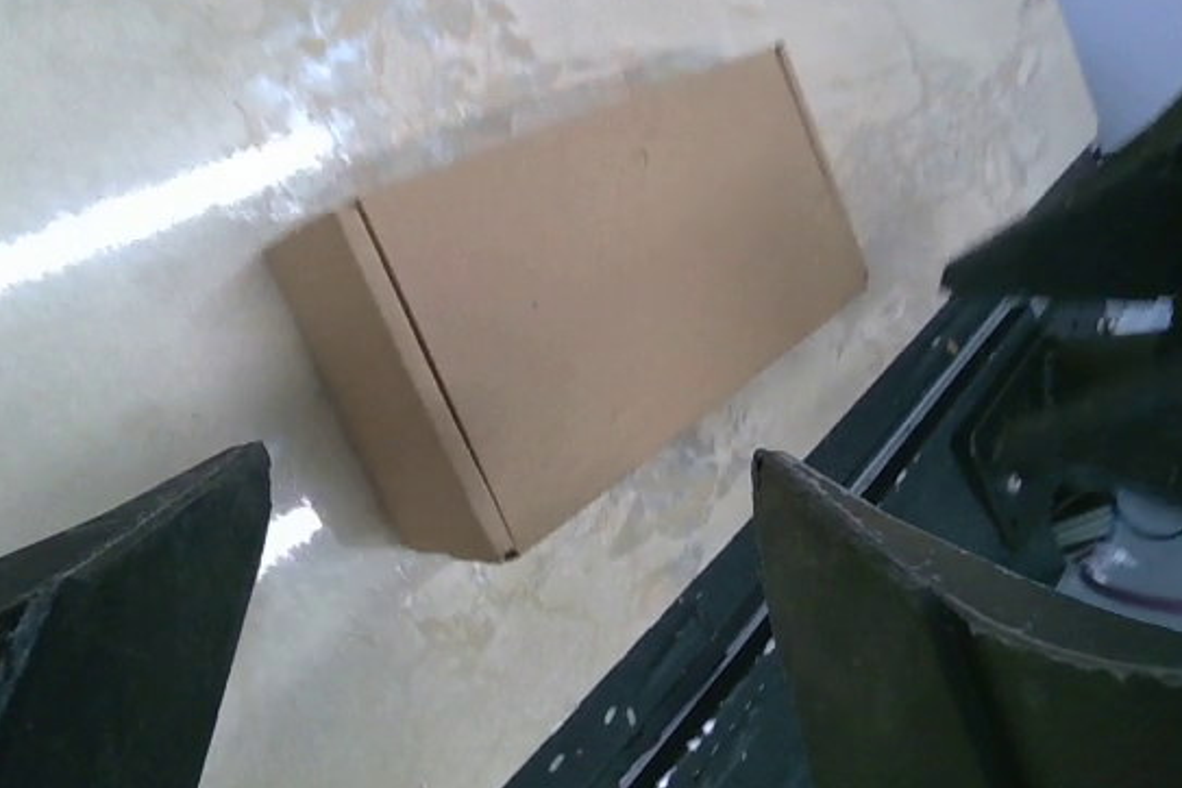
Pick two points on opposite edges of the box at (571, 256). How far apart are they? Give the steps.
Actual size ≈ 8.9 cm
Edges: (518, 140), (659, 447)
Size in the image = √((659 - 518)² + (447 - 140)²) = 338 px
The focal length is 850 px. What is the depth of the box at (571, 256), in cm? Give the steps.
Depth = focal length × actual size / size in the image = 850 × 8.9 / 338 = 22.4 cm
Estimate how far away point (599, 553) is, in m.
0.279
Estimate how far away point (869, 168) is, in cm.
41.0
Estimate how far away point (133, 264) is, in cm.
20.6
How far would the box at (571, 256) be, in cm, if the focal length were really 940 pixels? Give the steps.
Depth = focal length × actual size / size in the image = 940 × 8.9 / 338 = 24.8 cm
